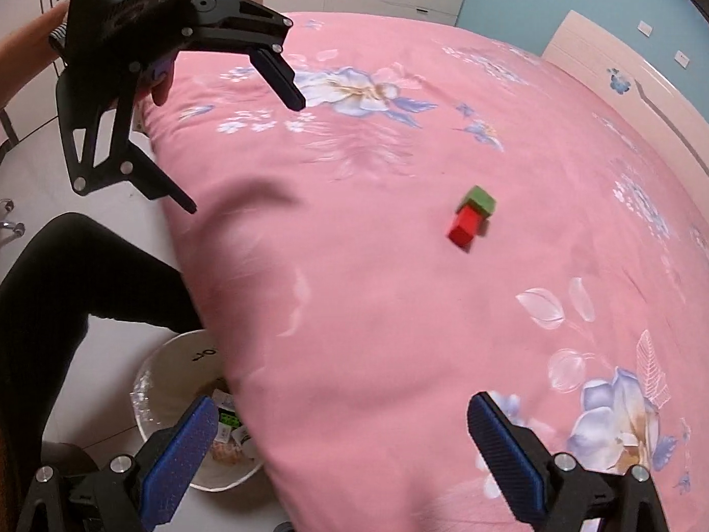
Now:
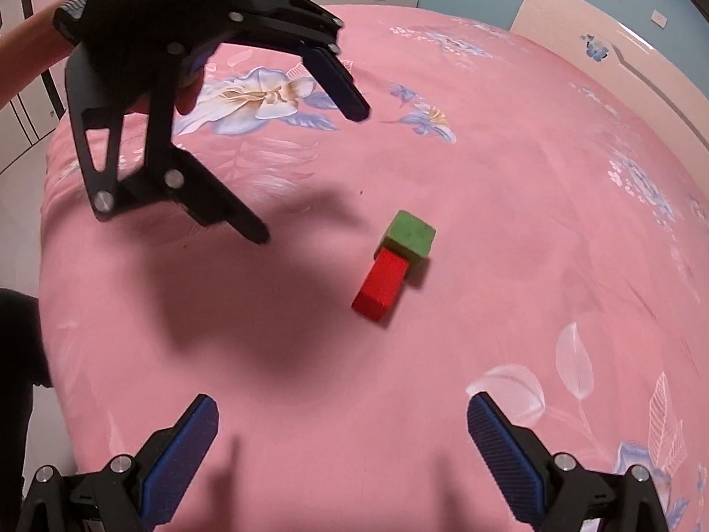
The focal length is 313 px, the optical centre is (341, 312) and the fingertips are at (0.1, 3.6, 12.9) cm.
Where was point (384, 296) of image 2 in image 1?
[469, 231]
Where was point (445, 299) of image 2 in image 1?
[502, 245]
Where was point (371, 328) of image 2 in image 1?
[458, 250]
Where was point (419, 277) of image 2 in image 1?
[483, 231]
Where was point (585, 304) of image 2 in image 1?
[588, 269]
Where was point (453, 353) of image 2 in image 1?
[508, 275]
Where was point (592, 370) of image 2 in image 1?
[593, 308]
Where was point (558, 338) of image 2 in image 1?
[570, 282]
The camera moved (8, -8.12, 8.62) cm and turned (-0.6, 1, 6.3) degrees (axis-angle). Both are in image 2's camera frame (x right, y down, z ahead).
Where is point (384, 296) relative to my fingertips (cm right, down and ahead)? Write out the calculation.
Match in image 1: (469, 231)
Lens distortion: too large to triangulate
Estimated depth: about 18.1 cm
Right of the camera = (x - centre x) * depth / focal length = (384 - 341) * 18.1 / 313 = 2.5 cm
Down from the camera = (y - centre y) * depth / focal length = (296 - 312) * 18.1 / 313 = -0.9 cm
Offset = (right, down, depth) - fingertips = (2.5, -0.9, 18.1) - (0.1, 3.6, 12.9) = (2.4, -4.5, 5.2) cm
Between the fingers? no
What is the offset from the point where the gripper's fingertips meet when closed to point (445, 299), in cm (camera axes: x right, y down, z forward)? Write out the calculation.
Match in image 1: (502, 245)
Lens distortion: too large to triangulate
Estimated depth: about 20.4 cm
Right of the camera: about 7.0 cm
Down from the camera: about -0.9 cm
Offset = (right, down, depth) - fingertips = (7.0, -0.9, 20.4) - (0.1, 3.6, 12.9) = (6.9, -4.5, 7.5) cm
Between the fingers? no
